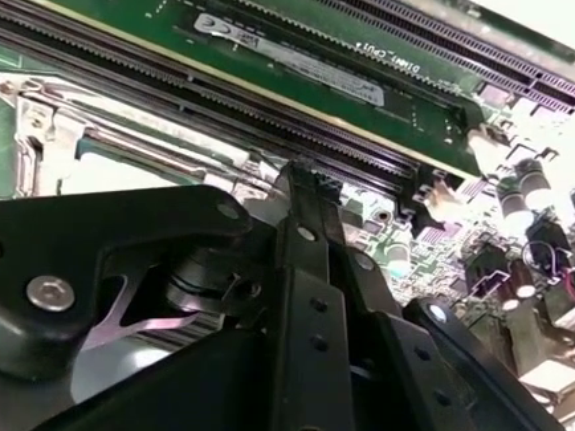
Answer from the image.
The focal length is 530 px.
Find the distance between the point at 105,214 and the camera.
The point at 105,214 sits about 9.1 centimeters away.
From the camera's point of view, is the point at 521,418 or the point at 274,25 farther away?
The point at 274,25 is farther.
Say the depth of the point at 383,247.
Close to 18.6 centimeters.
